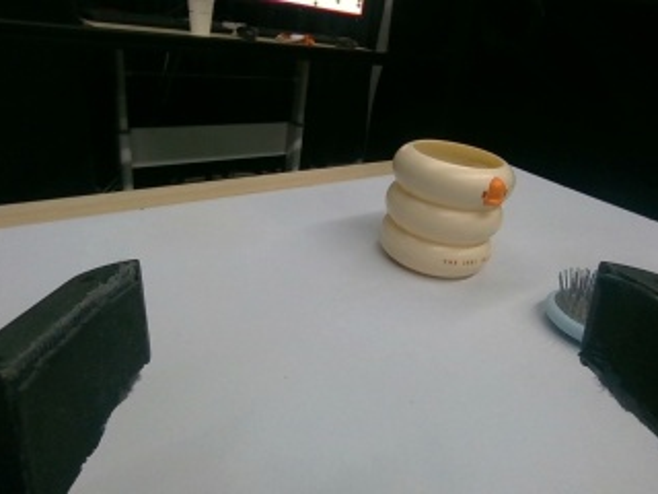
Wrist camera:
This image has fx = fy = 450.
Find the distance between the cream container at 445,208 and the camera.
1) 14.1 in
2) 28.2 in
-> 1
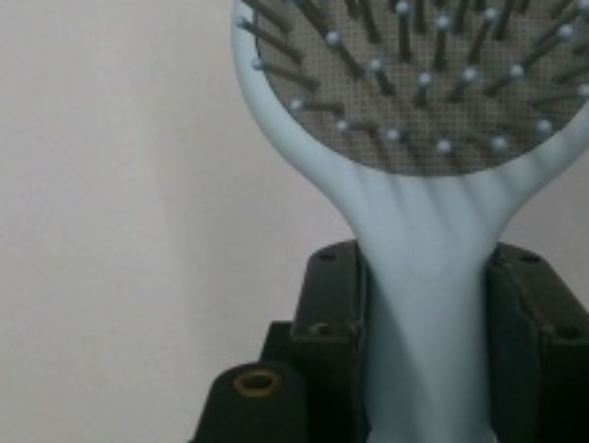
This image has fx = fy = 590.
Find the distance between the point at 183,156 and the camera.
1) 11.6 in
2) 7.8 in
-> 2
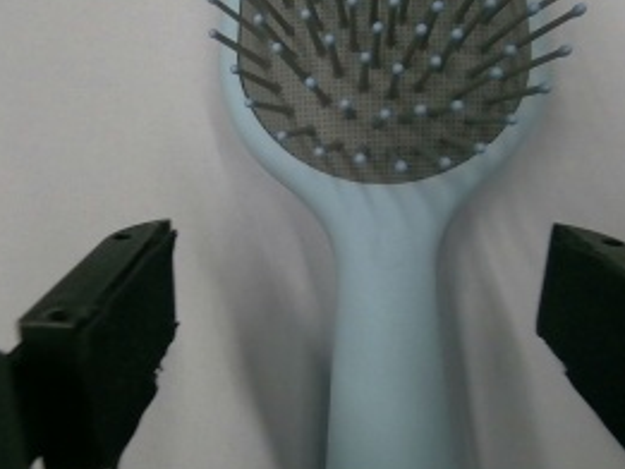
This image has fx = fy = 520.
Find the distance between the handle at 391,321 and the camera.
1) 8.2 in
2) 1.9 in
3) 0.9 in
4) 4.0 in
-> 4
